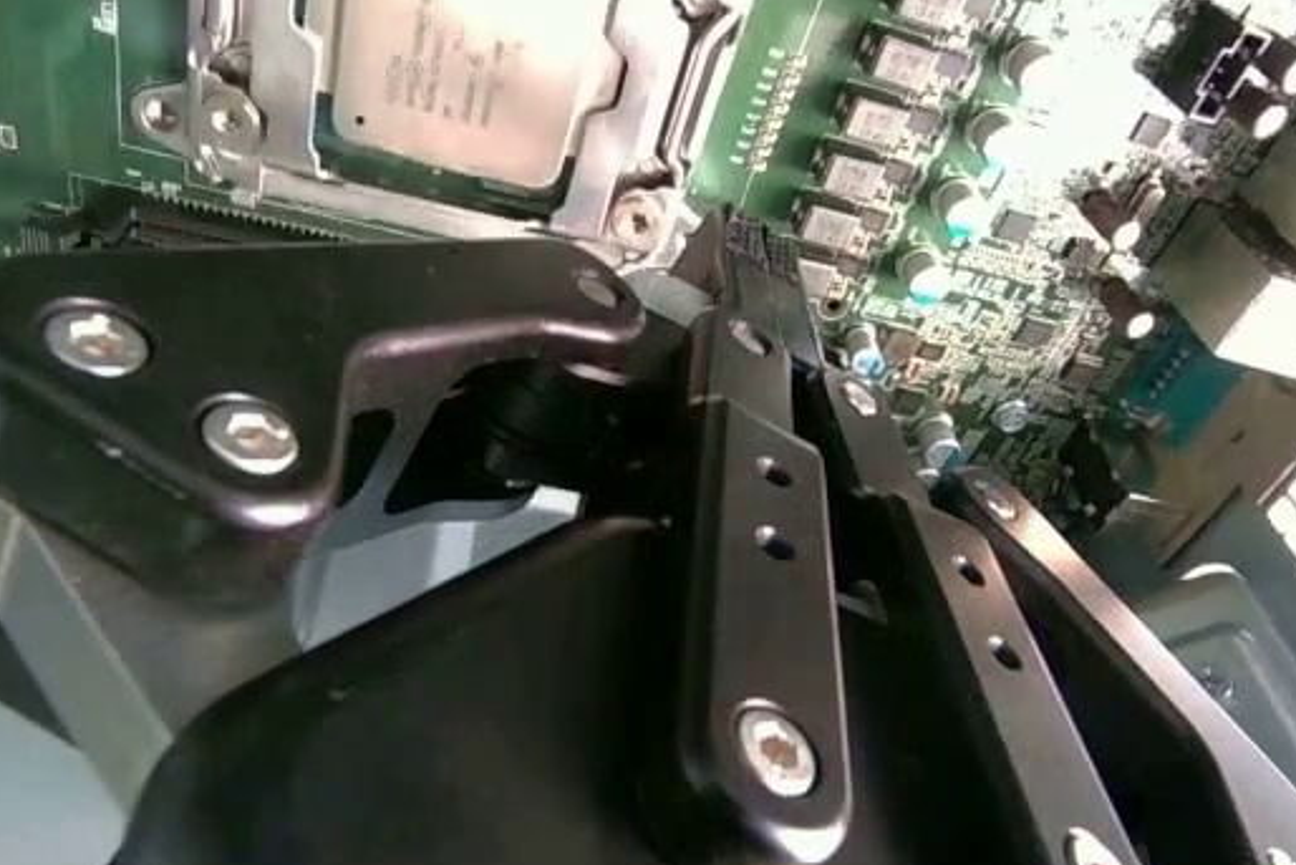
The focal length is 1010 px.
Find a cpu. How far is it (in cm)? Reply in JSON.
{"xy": [470, 18], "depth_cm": 15.5}
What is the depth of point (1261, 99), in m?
0.17
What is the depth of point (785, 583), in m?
0.09
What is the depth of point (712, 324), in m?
0.13
